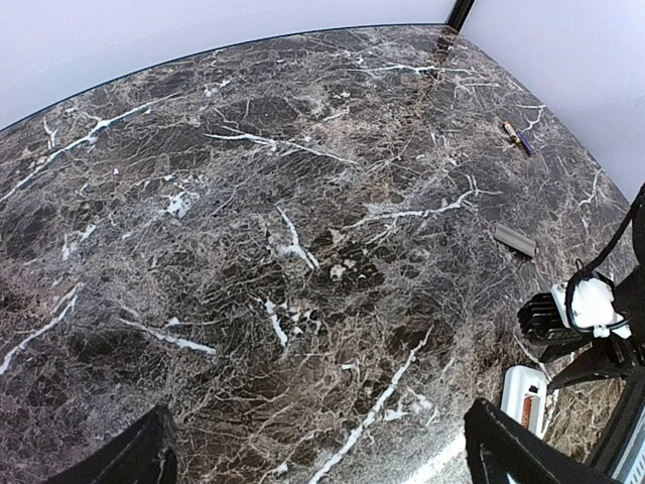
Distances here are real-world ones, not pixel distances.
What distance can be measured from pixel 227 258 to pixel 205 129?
6.35 inches

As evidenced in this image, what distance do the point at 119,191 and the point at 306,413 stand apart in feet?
0.869

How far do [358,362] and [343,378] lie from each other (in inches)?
0.72

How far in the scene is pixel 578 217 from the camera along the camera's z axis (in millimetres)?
412

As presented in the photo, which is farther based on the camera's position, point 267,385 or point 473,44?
point 473,44

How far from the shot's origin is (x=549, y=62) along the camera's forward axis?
0.564 meters

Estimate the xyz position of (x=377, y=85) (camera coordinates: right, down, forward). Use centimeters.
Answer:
(9.0, -22.6, 45.4)

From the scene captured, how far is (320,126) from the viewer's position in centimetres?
38.7

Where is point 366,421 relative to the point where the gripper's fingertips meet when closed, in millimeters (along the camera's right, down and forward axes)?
(38, 84, 149)

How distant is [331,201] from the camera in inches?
13.23

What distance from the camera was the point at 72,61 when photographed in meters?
0.338

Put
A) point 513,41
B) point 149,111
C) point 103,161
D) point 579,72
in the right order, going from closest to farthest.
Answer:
1. point 103,161
2. point 149,111
3. point 579,72
4. point 513,41

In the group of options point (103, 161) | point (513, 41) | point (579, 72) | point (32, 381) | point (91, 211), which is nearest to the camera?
point (32, 381)

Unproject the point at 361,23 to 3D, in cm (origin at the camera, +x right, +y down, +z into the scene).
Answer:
(9.2, -43.0, 58.0)

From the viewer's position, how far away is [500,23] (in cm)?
62.0

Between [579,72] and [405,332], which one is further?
[579,72]

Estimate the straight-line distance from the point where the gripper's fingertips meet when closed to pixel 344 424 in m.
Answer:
0.169

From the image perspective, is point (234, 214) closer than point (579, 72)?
Yes

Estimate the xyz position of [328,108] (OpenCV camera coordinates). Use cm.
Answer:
(1.7, -16.7, 40.6)

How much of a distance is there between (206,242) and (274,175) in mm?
98

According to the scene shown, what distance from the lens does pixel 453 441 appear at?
241mm

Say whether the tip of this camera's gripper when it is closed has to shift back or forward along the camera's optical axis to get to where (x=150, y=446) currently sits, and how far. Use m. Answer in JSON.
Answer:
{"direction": "back", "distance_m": 0.017}

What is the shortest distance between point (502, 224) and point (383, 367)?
23.1 cm

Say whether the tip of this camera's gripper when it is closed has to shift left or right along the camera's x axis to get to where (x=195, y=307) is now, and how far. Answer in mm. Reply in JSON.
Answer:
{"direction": "left", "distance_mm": 98}

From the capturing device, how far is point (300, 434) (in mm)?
230

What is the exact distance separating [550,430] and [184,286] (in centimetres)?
37.3

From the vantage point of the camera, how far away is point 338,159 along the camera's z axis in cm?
36.5
